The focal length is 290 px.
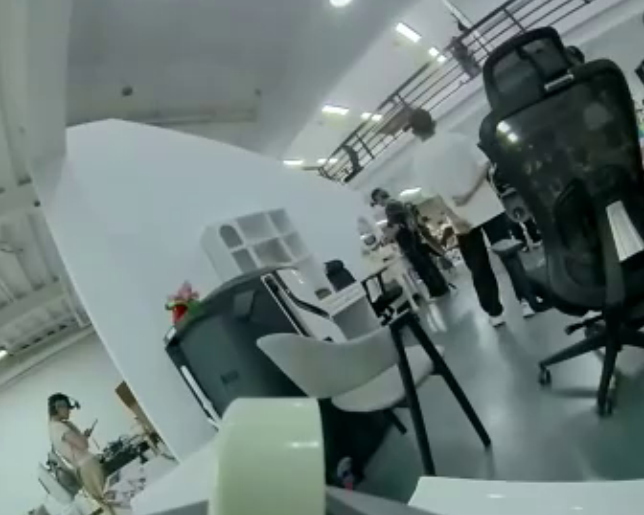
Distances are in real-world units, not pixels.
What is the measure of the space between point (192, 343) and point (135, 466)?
3.605ft

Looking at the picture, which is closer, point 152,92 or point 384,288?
point 384,288

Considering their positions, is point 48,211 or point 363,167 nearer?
point 48,211

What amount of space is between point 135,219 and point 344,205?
3009 millimetres

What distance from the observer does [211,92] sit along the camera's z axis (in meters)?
6.207

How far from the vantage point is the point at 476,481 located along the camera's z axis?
0.300m

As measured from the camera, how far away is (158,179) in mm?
2815

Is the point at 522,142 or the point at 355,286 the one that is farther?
the point at 355,286

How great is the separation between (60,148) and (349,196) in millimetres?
4047

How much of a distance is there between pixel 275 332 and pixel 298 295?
0.868 feet

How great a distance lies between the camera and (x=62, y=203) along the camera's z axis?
134.4 cm

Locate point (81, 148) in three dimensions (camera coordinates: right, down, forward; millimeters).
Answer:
(-2300, -1247, 2420)

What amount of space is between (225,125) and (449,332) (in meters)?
7.427

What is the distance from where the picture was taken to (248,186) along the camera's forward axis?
3.552m

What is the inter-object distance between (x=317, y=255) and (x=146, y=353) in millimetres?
2593

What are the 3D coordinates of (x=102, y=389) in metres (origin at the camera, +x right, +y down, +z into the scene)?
(-3.115, 1.672, 3.114)

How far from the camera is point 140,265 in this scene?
227.1 centimetres

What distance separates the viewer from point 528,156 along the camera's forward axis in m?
0.776

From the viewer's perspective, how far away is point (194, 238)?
273.9 centimetres

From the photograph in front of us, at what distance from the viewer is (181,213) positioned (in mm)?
2784

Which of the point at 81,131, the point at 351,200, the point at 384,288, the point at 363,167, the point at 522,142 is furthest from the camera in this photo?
the point at 363,167

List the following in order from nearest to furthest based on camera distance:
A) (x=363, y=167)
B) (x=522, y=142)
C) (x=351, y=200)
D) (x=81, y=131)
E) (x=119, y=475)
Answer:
1. (x=522, y=142)
2. (x=119, y=475)
3. (x=81, y=131)
4. (x=351, y=200)
5. (x=363, y=167)

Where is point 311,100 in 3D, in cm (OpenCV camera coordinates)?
(-20.3, -372.9, 688.9)
